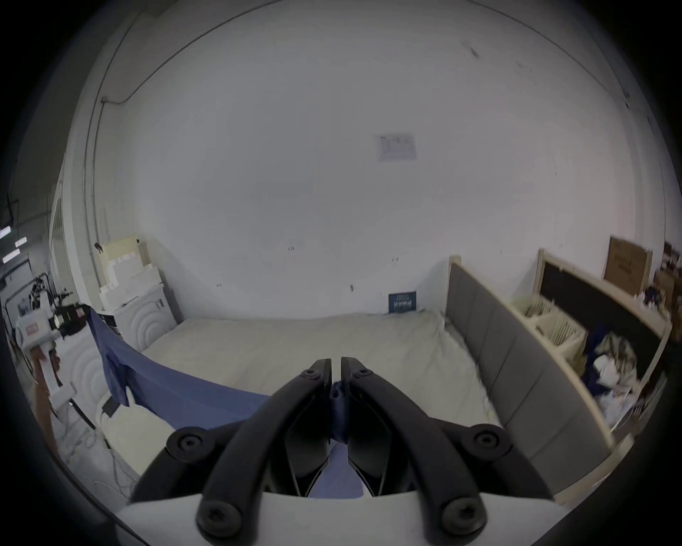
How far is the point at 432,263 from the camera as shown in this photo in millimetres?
1134

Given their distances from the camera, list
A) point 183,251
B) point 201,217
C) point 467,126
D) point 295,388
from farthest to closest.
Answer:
1. point 183,251
2. point 201,217
3. point 467,126
4. point 295,388

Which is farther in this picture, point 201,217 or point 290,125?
point 201,217

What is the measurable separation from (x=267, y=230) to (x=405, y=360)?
1.036 m

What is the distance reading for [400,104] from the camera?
0.838 meters

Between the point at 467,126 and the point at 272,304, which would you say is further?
the point at 272,304

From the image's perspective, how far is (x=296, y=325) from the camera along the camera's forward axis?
47.95 inches

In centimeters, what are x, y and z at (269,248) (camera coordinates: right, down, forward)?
(-44.8, -15.5, 120.0)

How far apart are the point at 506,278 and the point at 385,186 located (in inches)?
41.24

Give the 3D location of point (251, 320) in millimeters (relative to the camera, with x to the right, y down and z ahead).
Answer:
(-641, 331, 1329)

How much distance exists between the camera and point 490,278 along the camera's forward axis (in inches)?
44.15

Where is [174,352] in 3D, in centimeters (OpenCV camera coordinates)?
(-106.1, 50.0, 93.1)

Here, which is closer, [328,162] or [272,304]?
[328,162]

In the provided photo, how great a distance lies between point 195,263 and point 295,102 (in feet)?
4.299

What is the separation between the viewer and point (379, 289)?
1222 millimetres

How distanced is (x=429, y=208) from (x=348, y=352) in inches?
34.62

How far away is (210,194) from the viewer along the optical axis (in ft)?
3.643

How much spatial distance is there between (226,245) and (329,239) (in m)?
0.712

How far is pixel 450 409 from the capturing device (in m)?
0.519

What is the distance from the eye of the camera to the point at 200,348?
39.11 inches

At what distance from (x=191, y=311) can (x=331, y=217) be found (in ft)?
4.858

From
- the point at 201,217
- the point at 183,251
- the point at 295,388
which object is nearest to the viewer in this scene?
the point at 295,388

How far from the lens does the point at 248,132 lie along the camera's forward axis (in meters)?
0.959
